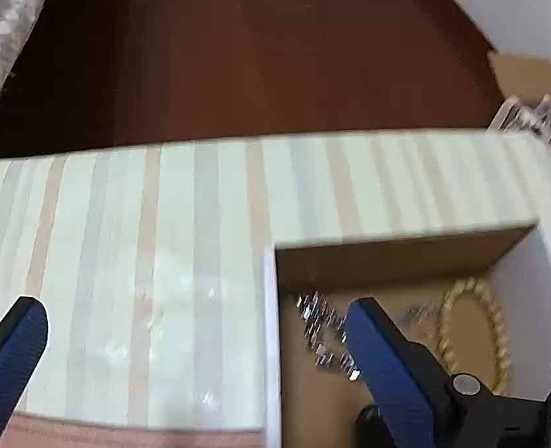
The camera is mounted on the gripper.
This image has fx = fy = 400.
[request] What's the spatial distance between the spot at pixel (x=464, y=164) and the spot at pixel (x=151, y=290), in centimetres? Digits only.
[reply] 27.6
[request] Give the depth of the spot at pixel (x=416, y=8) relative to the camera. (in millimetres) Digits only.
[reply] 1243
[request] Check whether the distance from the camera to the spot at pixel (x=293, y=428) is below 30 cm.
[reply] Yep
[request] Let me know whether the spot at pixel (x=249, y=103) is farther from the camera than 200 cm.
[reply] Nope
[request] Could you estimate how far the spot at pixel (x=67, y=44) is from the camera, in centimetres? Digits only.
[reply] 103.8
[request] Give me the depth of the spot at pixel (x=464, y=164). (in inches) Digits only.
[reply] 12.9
